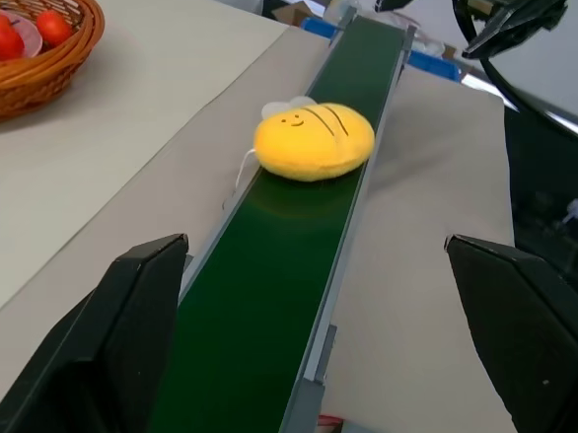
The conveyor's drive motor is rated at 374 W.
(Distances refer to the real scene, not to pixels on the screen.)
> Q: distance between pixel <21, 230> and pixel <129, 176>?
103 mm
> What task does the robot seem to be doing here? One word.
Picking
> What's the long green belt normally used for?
Moving items along
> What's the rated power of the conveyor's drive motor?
The conveyor's drive motor is rated at 374 W.
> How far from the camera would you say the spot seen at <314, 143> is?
289 mm
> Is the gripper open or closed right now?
The gripper is open, with its two fingers spread wide apart.
